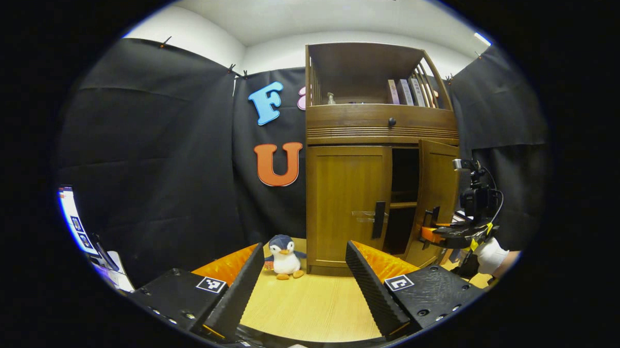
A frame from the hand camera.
Q1. Is the spot at (323, 58) set back farther from the camera than the spot at (352, 206)? Reply YES or NO.
A1. YES

Q2. please estimate depth for the shoe cabinet
Don't guess: give "missing" if it isn't shown.
A2. 458 millimetres or so.

Q3. How much more distant than the open top shelf at pixel (407, 91) is the spot at (279, 96)? Don't guess: give "missing" if it isn't shown.
A3. Roughly 360 millimetres farther from the camera.

Q4. How far from the camera would you say the spot at (445, 139) is?
A4. Its depth is about 401 millimetres.

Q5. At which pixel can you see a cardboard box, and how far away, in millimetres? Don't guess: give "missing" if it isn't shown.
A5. missing

Q6. Guess how far the penguin plush is from the lens. Don't guess: give "missing" if it isn't shown.
A6. Maybe 542 millimetres.

